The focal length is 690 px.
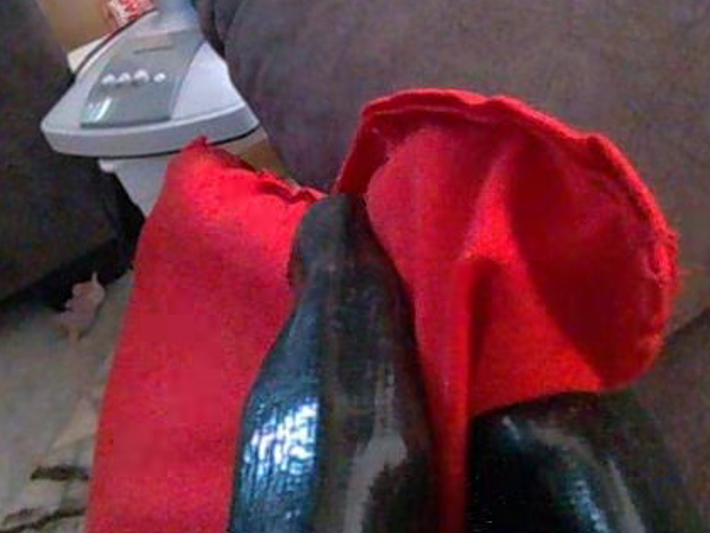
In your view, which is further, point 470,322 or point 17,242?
point 17,242

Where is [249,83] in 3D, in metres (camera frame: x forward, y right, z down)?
(0.294, -0.047, -0.081)

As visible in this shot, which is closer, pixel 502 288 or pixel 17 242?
pixel 502 288

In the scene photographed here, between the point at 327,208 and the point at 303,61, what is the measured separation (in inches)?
7.65

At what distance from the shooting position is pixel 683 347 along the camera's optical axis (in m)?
0.27

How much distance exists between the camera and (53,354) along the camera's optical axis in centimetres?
97.2

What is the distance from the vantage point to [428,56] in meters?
0.23

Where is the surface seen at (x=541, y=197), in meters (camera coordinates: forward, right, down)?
(0.064, 0.017, -0.007)

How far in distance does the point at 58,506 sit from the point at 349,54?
0.76m

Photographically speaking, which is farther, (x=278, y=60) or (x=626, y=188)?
(x=278, y=60)

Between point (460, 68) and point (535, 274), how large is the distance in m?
0.18

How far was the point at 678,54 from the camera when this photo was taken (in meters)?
0.23

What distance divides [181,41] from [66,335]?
0.54m

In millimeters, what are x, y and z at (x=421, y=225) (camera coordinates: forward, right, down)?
(67, 6, -4)

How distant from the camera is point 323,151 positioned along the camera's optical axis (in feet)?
0.84

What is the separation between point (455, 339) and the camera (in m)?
0.06

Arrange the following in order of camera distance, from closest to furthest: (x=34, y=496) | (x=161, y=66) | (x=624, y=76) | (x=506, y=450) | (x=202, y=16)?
(x=506, y=450) < (x=624, y=76) < (x=202, y=16) < (x=161, y=66) < (x=34, y=496)

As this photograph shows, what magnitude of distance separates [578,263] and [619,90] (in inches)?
7.33

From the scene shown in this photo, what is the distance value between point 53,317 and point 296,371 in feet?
3.52

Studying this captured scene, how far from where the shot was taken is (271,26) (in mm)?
274

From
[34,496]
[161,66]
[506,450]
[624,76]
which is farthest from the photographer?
[34,496]

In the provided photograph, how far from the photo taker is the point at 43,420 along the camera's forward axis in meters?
0.90

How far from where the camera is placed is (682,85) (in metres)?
0.23
